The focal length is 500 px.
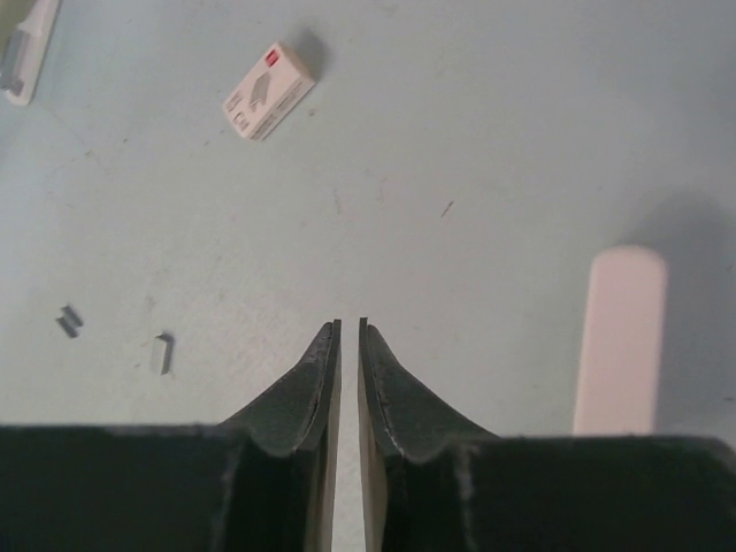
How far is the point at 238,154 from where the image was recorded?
1.072 ft

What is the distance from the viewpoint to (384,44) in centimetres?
27.9

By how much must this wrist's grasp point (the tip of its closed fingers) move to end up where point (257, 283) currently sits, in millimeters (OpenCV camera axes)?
(-67, -12, 174)

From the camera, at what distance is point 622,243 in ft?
0.763

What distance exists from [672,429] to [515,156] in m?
0.146

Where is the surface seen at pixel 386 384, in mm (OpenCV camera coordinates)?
(4, 21, 95)

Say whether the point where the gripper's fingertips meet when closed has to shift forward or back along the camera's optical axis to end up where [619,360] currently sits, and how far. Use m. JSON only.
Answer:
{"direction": "forward", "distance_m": 0.046}

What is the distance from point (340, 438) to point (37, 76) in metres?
0.399

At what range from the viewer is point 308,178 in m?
0.304

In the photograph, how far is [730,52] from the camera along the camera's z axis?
0.212m

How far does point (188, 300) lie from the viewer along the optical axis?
13.81 inches

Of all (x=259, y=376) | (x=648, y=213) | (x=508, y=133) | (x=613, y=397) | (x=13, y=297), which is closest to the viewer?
(x=613, y=397)

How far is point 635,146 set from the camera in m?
0.229

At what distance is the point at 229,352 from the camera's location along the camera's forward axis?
1.104 feet

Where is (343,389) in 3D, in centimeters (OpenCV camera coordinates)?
(-1.5, 6.8, 29.8)

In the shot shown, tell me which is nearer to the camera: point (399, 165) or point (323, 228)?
point (399, 165)

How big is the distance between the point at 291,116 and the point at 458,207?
12.2 centimetres

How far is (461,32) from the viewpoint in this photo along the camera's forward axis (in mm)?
261

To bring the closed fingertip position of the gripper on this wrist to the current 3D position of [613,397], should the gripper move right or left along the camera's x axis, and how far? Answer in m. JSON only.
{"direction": "right", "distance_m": 0.101}

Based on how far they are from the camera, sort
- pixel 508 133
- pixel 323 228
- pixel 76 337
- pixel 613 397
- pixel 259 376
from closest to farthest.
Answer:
pixel 613 397 → pixel 508 133 → pixel 323 228 → pixel 259 376 → pixel 76 337

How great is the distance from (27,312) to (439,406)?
479 mm

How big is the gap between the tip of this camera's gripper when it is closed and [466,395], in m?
0.139

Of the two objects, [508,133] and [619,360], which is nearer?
[619,360]

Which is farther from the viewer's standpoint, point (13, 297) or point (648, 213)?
point (13, 297)

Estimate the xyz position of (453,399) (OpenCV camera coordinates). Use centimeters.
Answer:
(4.6, 6.7, 27.0)

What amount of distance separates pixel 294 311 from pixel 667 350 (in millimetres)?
201

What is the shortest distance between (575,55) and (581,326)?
129 mm
